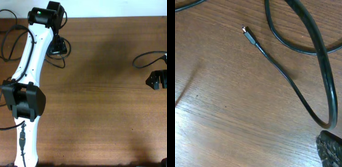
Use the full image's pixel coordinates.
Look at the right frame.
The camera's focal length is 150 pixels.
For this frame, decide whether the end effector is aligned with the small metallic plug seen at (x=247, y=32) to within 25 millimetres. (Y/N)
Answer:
N
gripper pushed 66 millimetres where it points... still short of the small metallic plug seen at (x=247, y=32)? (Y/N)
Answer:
Y
